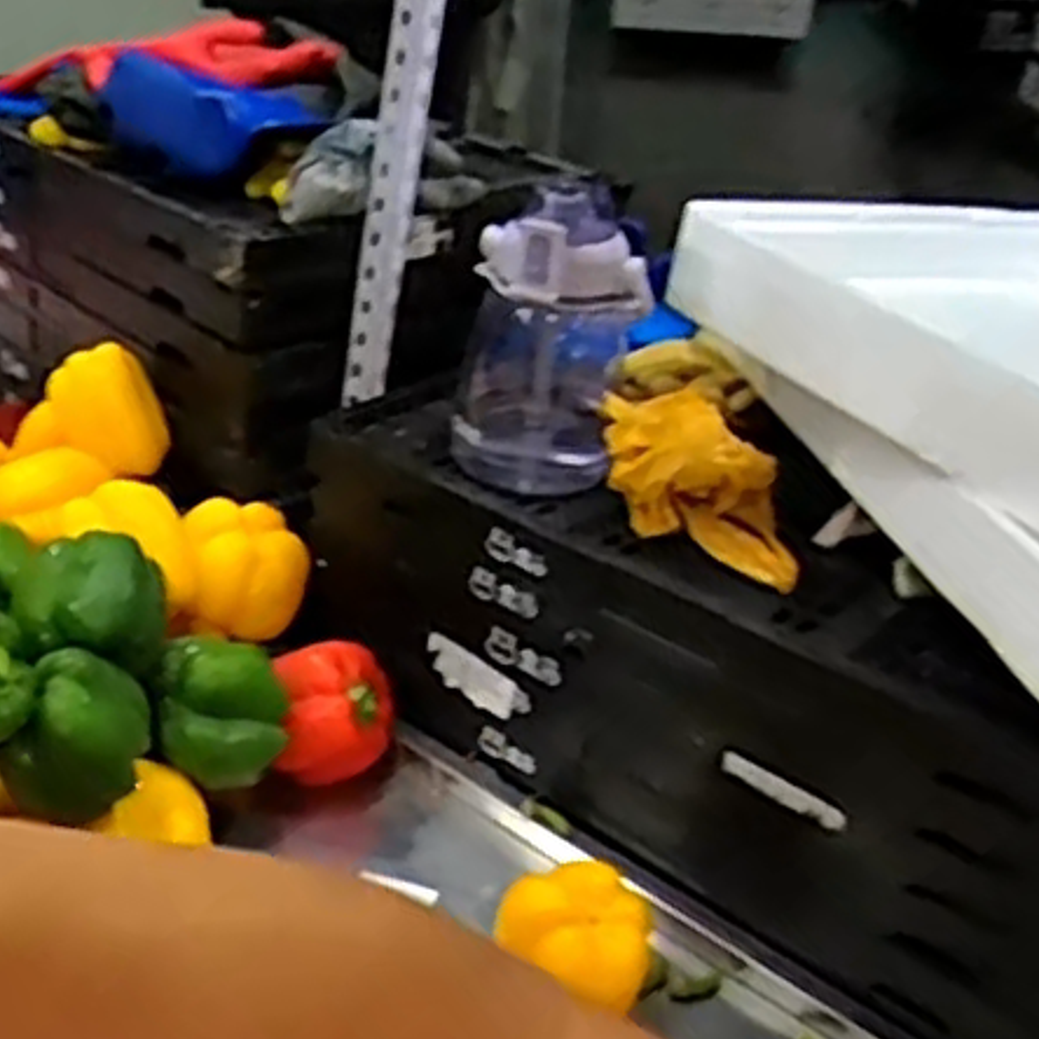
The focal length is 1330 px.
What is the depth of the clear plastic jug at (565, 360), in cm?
90.5
